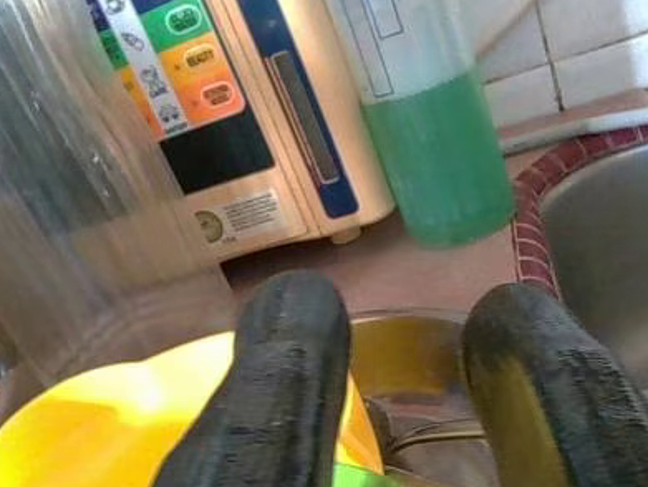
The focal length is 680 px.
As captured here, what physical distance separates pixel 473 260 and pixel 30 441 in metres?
0.203

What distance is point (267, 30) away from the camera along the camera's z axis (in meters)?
0.316

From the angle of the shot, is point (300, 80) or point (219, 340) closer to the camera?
point (219, 340)

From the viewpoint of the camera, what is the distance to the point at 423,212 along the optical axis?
0.333 m

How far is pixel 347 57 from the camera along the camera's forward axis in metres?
0.314

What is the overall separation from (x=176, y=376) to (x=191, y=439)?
0.147 meters

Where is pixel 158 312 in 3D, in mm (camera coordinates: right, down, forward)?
(-71, 30, 289)

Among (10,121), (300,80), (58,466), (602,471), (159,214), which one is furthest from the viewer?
(300,80)

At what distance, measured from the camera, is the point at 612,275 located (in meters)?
0.391

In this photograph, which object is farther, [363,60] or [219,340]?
[363,60]

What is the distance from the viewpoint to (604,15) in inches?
17.46

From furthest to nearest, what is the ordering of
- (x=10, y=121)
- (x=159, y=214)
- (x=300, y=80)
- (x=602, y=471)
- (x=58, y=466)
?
(x=300, y=80) → (x=159, y=214) → (x=10, y=121) → (x=58, y=466) → (x=602, y=471)

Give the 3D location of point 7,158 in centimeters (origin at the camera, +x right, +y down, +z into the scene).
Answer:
(-12.0, -3.2, 26.0)

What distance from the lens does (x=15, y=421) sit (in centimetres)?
19.4

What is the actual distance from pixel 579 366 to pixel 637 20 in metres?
0.444

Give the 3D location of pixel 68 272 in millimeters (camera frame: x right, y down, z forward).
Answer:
(-103, 12, 275)

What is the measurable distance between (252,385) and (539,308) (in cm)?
4.1

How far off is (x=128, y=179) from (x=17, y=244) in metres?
0.050

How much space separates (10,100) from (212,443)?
0.760 ft

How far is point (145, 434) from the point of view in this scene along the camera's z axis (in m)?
0.201

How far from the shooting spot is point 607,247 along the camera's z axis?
0.388 m

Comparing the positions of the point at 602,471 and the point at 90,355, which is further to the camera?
the point at 90,355

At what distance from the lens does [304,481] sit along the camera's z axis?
0.060 metres
